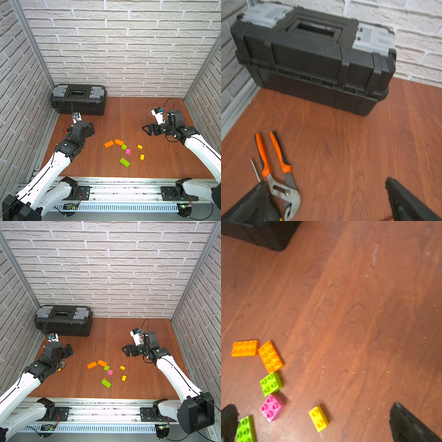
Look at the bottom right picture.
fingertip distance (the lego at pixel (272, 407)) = 22.6 centimetres
